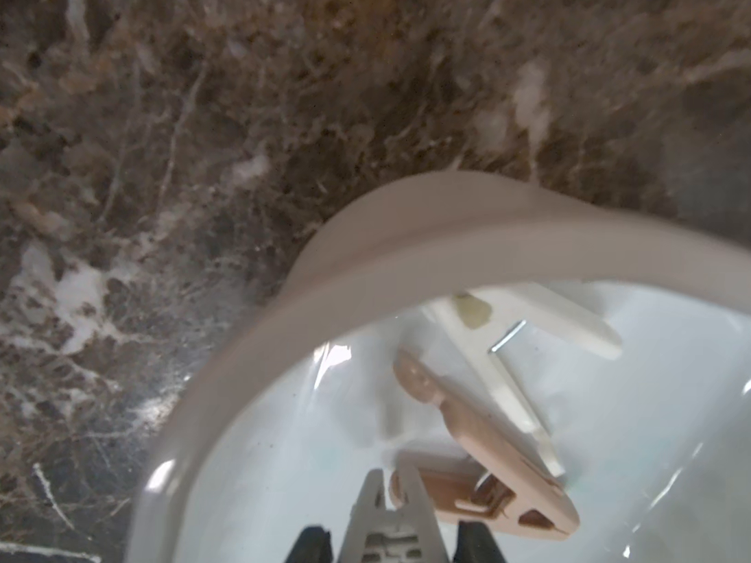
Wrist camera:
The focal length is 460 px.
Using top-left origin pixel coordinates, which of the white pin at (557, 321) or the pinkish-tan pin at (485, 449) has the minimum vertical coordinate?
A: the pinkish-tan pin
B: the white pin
B: the white pin

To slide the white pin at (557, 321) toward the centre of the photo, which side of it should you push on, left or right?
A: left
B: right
B: right

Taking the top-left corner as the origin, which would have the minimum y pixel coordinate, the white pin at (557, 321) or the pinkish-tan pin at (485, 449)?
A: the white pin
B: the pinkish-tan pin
A: the white pin

